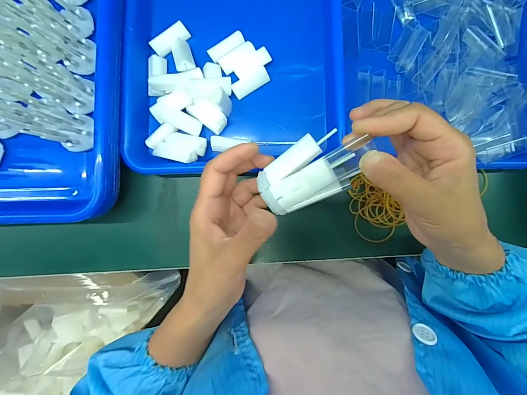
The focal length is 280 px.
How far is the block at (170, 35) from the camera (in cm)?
33.5
